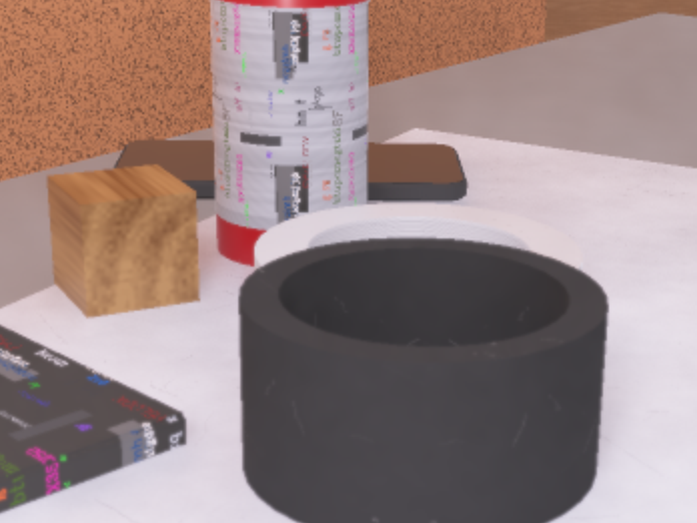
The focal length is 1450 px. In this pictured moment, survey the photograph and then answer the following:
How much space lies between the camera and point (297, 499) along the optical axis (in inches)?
14.12

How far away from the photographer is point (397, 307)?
421mm

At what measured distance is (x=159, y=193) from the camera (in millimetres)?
497

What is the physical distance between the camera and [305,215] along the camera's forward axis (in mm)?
528

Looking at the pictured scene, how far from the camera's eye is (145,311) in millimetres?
502
